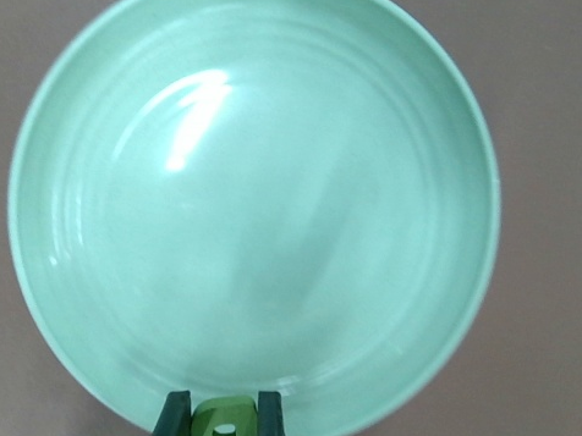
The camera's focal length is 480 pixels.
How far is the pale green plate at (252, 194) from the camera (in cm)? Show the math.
Actual size ~ 19.6 cm
Opposite edges: (8, 183), (499, 214)
Size in the image = sqrt((499 - 8)**2 + (214 - 183)**2) = 492 px
Depth = focal length * actual size / size in the image = 480 * 19.6 / 492 = 19.1 cm
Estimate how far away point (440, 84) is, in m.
0.192
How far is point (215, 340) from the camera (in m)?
0.217
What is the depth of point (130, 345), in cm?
21.0
